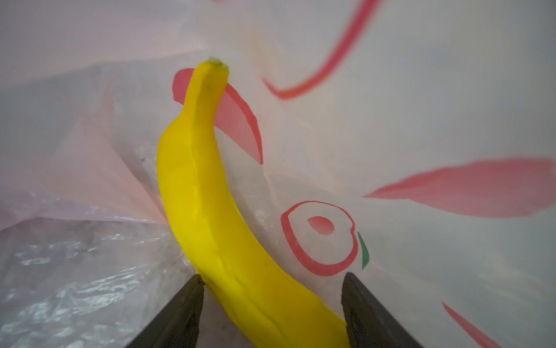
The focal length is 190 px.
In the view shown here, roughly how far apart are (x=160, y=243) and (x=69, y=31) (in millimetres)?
182

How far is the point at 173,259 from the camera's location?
10.8 cm

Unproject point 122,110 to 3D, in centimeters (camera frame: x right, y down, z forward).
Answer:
(-10.8, -4.1, 13.8)

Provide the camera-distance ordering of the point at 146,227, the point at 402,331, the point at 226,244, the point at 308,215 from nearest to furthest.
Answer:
the point at 402,331 < the point at 226,244 < the point at 146,227 < the point at 308,215

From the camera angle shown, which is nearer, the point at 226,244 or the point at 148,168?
the point at 226,244

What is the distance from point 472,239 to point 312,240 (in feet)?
0.536

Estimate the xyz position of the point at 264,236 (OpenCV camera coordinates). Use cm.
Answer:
(-0.6, 3.9, 12.7)

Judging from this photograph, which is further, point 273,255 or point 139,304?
point 273,255

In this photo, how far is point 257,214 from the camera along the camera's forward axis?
132 mm

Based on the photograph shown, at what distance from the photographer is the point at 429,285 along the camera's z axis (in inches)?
5.60

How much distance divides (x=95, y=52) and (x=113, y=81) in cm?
3.3

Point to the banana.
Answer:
(210,211)

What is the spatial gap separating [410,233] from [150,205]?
195 mm

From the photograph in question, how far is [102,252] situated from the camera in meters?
0.102

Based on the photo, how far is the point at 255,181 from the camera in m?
0.142

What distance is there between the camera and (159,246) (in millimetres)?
109

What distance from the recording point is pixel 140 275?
0.333 ft

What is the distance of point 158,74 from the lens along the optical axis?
0.161m
